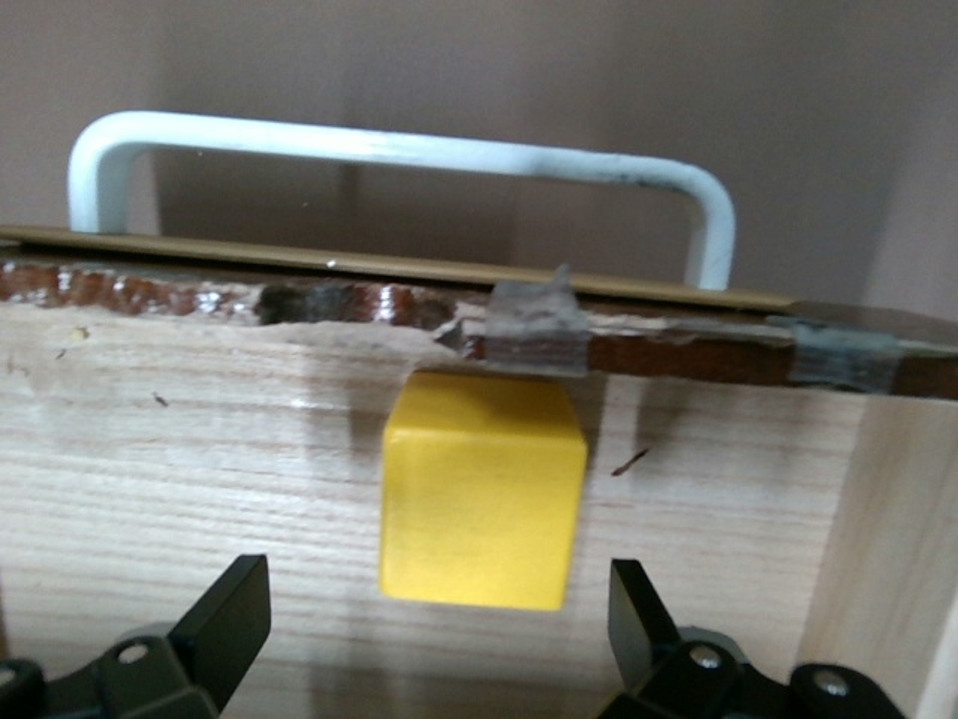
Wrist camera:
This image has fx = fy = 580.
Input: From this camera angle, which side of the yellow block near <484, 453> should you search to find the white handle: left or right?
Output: left
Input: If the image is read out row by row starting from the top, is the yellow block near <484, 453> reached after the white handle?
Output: yes
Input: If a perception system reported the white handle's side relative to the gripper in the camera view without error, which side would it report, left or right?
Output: left
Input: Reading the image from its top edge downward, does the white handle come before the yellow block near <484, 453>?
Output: yes
